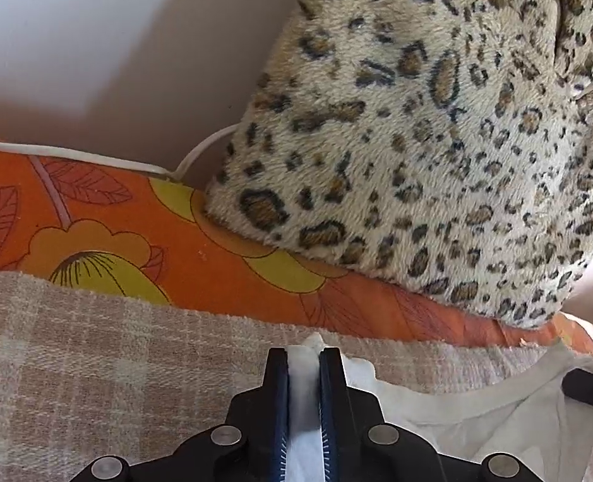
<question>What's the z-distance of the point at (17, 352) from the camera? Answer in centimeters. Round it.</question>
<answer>11 cm</answer>
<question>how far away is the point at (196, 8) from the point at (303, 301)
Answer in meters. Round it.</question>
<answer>0.19 m</answer>
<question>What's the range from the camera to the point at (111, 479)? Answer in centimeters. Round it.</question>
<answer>6 cm</answer>
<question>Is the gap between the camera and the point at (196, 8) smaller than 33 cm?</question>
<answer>yes</answer>
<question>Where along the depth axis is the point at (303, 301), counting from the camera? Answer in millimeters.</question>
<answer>207 mm</answer>
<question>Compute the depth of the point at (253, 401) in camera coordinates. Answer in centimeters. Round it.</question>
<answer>9 cm</answer>
